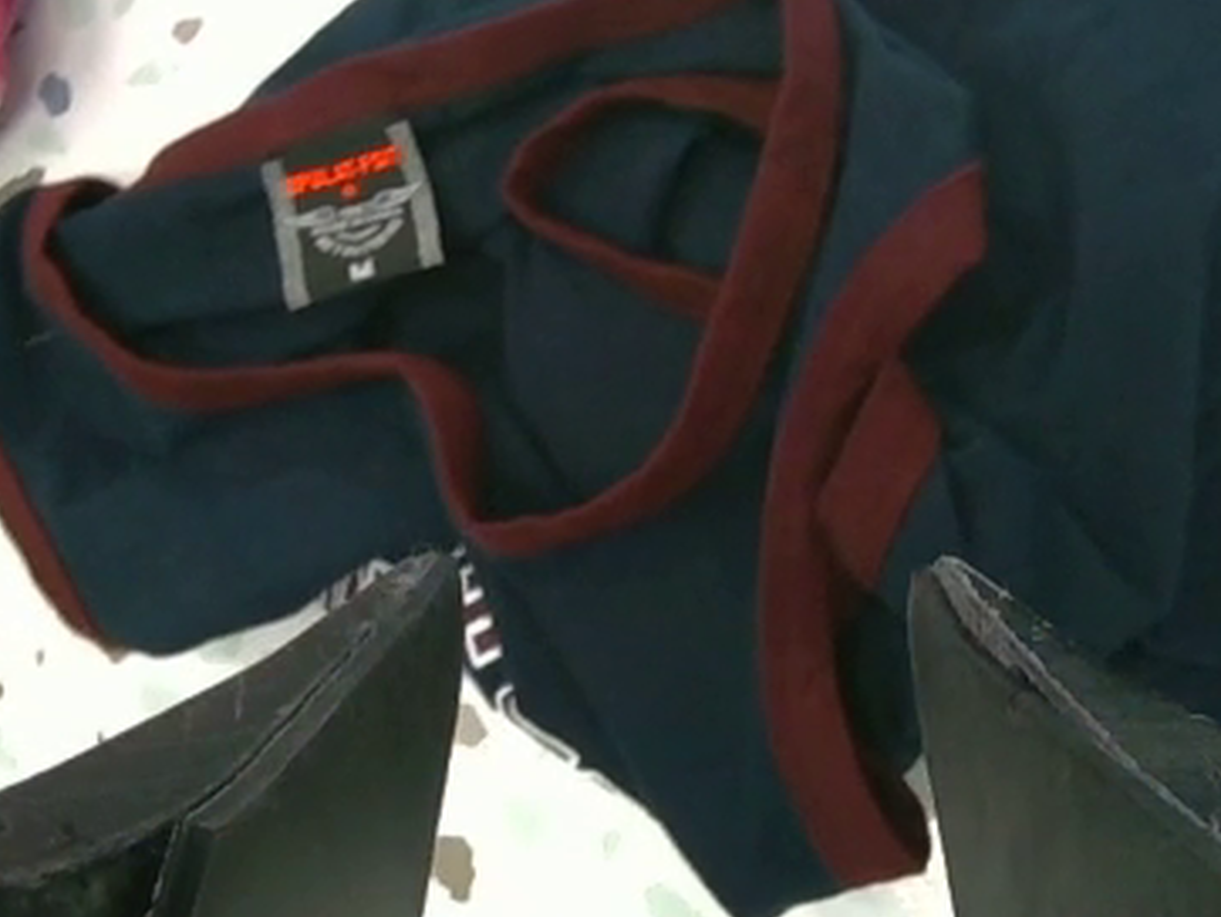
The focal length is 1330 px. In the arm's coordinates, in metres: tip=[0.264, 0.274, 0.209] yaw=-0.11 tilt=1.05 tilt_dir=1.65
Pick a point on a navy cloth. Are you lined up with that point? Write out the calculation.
Navy cloth: at (1104, 257)
Spot straight below the gripper: (887, 605)
Gap right in the picture ≈ 0.046 m
Gap up in the picture ≈ 0.066 m
Picture right, in the arm's axes = (cos(yaw), sin(yaw)) = (cos(-0.11), sin(-0.11)) = (0.994, -0.110)
Picture up, in the arm's axes = (-sin(yaw), cos(yaw)) = (0.110, 0.994)
Move = gap right * picture right + gap up * picture up = 0.046 * (0.994, -0.110) + 0.066 * (0.110, 0.994) = (0.053, 0.061) m
Target = tip + move = (0.264, 0.274) + (0.053, 0.061) = (0.317, 0.335) m
Length of the move = sqrt(0.053^2 + 0.061^2) = 0.081 m
Lined up (within 0.02 m)? 0.081 >= 0.02, so no
